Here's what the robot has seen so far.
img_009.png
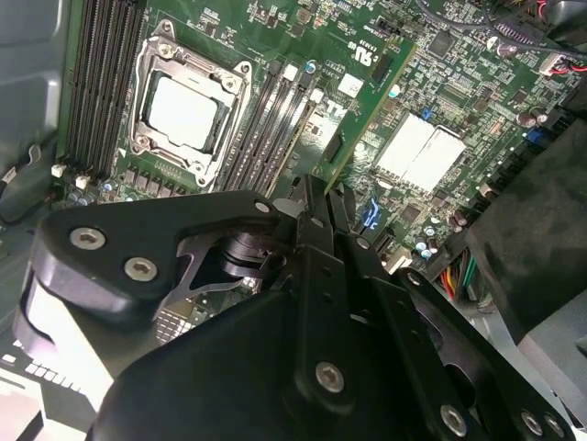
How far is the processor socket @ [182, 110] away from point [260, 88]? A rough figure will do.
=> 6 cm
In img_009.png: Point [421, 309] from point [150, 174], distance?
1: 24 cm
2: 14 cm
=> 1
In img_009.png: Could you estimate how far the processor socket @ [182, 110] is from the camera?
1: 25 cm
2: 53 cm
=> 1
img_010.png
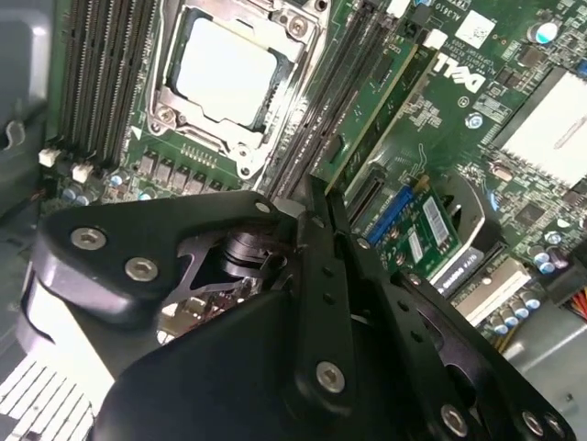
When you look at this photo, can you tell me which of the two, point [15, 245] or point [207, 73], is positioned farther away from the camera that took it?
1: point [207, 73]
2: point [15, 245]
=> 2
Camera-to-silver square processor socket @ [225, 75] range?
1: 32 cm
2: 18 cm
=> 2
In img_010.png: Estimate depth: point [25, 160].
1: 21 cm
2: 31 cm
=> 1
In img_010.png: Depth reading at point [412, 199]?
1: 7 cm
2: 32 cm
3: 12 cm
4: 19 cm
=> 4
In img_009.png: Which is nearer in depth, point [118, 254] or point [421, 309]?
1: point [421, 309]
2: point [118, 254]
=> 2
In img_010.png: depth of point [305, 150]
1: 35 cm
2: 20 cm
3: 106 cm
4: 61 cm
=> 2
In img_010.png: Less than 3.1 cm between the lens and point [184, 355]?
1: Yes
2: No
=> 2
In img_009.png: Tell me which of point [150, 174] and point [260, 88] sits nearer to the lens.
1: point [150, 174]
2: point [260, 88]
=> 2
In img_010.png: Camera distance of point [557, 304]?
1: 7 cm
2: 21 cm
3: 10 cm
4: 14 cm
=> 2
